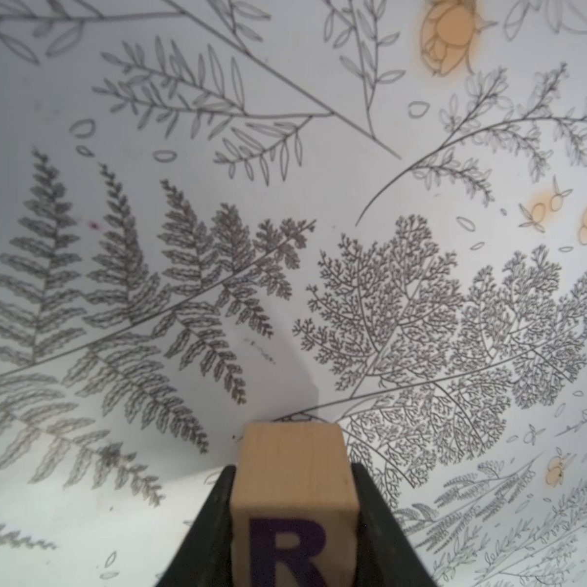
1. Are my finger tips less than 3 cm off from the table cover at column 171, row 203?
no
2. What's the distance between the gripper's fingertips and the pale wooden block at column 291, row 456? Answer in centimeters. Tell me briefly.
The pale wooden block at column 291, row 456 sits 1.4 cm from the gripper's fingertips.
